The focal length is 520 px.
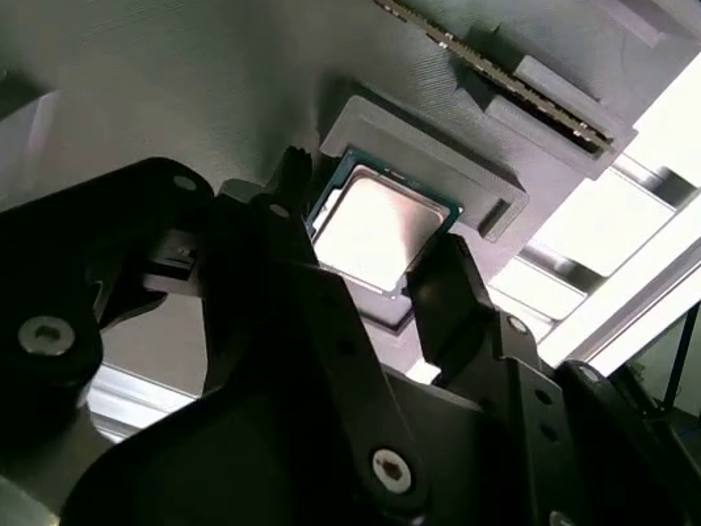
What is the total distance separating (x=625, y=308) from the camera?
19.3 cm

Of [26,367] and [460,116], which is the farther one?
[460,116]

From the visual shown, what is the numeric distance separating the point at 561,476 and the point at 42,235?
8.6 centimetres

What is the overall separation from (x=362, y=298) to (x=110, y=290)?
8.7 cm

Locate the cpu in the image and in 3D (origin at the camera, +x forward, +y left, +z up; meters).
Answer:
[378,223], at (0.145, -0.008, 0.011)

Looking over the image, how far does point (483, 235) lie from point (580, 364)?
0.046 metres

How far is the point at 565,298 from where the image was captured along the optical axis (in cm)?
18.9

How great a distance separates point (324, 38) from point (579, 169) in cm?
7.1

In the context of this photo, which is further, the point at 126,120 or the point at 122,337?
the point at 122,337

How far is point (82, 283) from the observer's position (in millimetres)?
74

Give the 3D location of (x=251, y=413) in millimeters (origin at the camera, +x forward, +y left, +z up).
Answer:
(71, 14, -21)

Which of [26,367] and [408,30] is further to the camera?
[408,30]

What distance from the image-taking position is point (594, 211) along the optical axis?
0.169 meters

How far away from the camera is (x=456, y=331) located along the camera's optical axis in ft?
0.424

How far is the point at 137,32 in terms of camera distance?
126 mm

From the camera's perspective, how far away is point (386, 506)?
5.9cm

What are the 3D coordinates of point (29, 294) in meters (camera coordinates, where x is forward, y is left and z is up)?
(0.068, 0.043, -0.004)

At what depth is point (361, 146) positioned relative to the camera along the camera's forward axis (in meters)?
0.136
